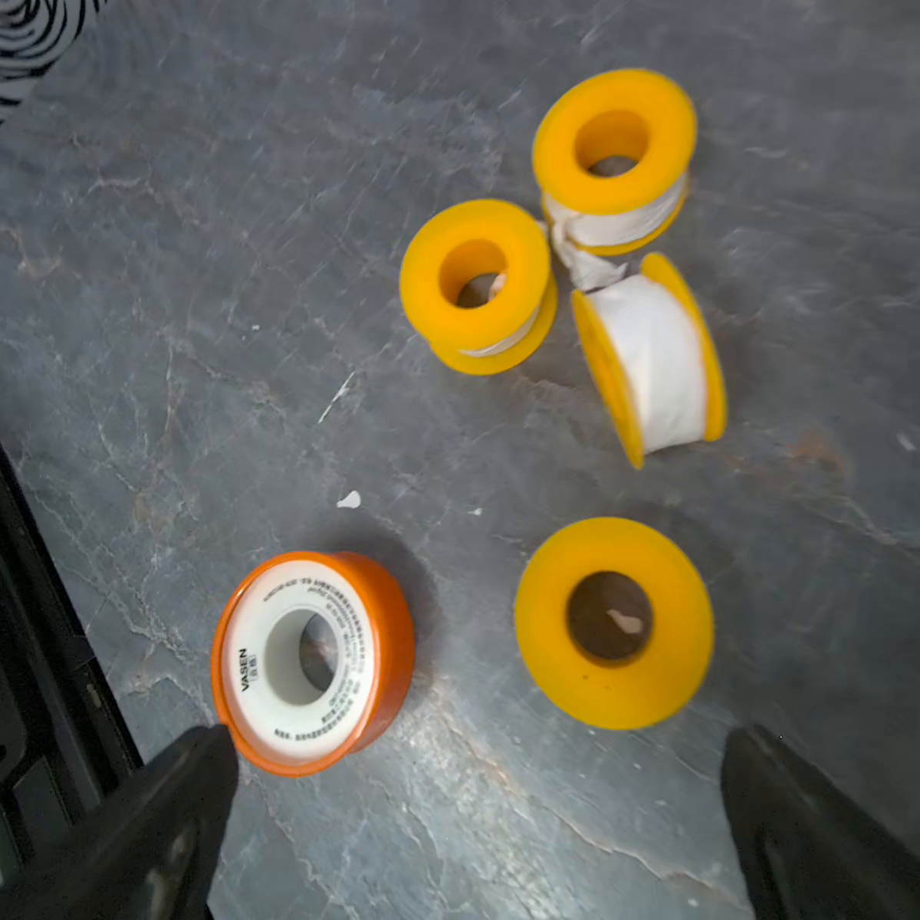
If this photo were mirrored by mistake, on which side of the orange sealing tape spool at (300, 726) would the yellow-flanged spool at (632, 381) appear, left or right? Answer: left
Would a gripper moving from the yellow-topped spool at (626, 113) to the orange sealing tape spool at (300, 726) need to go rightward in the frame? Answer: no
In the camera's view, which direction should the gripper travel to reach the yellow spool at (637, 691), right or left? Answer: right
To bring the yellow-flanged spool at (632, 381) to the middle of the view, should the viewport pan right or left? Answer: right
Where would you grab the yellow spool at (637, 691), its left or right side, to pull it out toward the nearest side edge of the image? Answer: right
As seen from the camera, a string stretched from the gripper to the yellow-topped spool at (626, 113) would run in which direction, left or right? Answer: right
